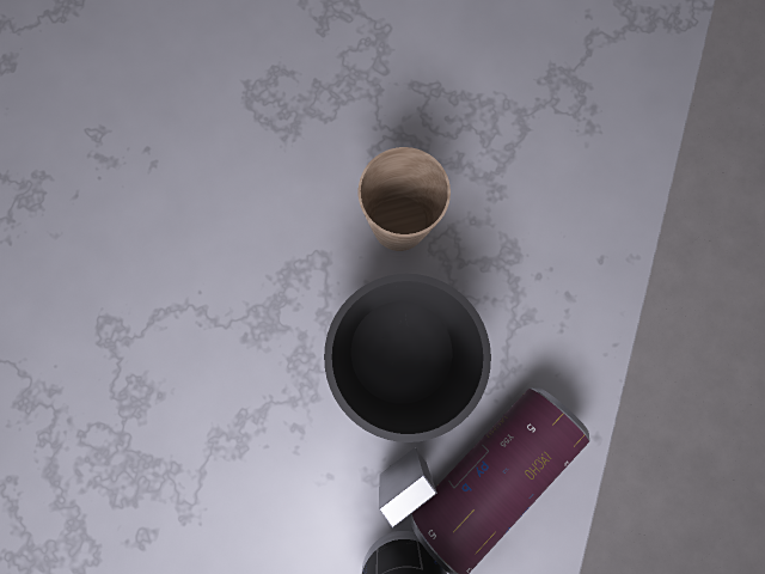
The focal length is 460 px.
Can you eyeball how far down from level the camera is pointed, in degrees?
84

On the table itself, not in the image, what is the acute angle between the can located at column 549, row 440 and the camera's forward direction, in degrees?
46

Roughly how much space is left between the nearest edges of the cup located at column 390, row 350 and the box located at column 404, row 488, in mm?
25

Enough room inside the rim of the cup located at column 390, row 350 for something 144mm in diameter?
No.

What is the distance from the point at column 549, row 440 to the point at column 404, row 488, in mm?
102

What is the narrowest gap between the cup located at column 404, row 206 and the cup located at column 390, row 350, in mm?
25

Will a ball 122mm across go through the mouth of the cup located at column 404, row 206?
No.

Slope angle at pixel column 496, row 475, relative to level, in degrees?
25

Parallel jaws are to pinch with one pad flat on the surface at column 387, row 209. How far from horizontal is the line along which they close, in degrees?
89

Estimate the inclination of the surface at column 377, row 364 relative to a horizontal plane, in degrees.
0

